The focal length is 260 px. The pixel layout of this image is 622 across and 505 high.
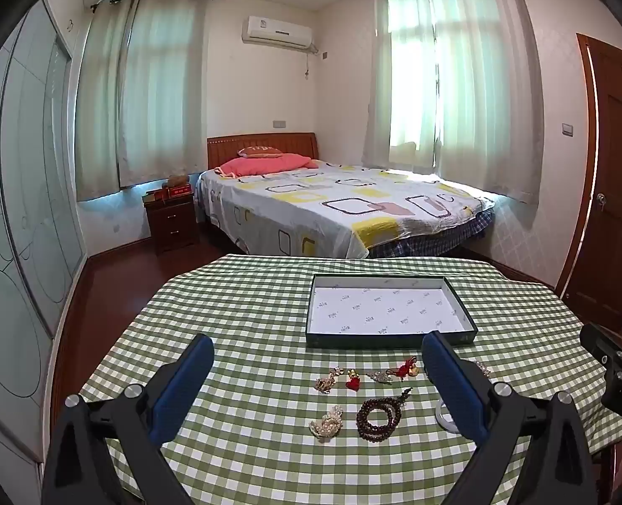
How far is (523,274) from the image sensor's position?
1.436 meters

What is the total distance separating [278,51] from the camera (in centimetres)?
233.3

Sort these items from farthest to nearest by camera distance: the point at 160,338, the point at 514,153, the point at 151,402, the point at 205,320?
the point at 514,153, the point at 205,320, the point at 160,338, the point at 151,402

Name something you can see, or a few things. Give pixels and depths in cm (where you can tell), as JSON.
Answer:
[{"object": "nightstand", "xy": [171, 217], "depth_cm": 199.6}, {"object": "bed", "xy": [336, 205], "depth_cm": 105.0}, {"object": "empty shallow box", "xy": [389, 308], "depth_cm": 53.1}, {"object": "brown bead bracelet", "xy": [378, 417]}, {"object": "red heart charm", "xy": [352, 383], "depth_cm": 35.0}, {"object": "green checked tablecloth", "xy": [240, 318], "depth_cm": 51.1}]

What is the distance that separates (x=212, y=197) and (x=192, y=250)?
1.635 feet

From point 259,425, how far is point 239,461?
63 mm

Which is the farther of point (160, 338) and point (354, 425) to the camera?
point (160, 338)

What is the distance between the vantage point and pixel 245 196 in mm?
1462

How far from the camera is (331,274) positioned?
609 mm

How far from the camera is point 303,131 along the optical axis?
9.595 ft

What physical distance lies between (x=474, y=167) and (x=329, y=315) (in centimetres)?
169.0

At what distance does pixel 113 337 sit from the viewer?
3.494 ft

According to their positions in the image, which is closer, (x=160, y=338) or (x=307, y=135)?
(x=160, y=338)

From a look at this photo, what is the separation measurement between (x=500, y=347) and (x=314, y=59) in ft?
11.309

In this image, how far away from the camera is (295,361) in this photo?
40.6cm

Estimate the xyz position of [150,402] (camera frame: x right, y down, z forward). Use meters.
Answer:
(-0.053, 0.048, 0.061)

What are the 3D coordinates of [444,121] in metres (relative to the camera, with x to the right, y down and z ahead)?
(1.017, -1.024, 1.605)

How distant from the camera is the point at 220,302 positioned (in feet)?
1.850
